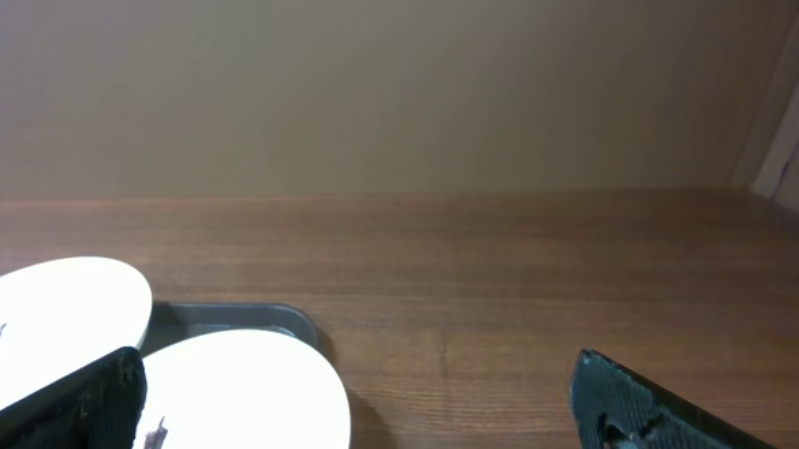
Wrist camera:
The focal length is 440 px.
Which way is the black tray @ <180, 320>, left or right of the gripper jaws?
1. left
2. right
1. left
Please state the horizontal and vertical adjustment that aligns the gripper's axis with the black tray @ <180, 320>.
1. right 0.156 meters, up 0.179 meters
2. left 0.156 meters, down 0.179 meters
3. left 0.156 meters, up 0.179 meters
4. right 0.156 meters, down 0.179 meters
2. left 0.156 meters, down 0.179 meters
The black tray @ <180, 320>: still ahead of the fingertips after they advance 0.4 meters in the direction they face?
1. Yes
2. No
2. No
